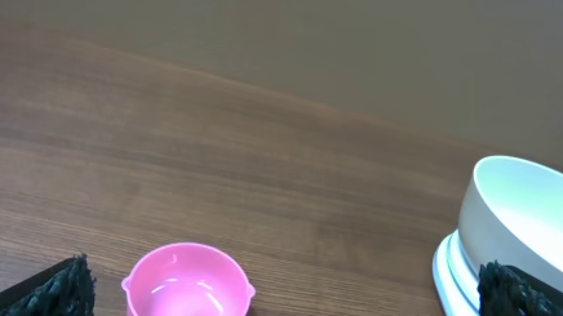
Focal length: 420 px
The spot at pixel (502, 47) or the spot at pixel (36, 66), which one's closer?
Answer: The spot at pixel (36, 66).
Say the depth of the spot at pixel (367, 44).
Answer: 585 mm.
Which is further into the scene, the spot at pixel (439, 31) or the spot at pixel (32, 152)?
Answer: The spot at pixel (439, 31).
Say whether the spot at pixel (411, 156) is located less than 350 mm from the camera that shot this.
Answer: No.
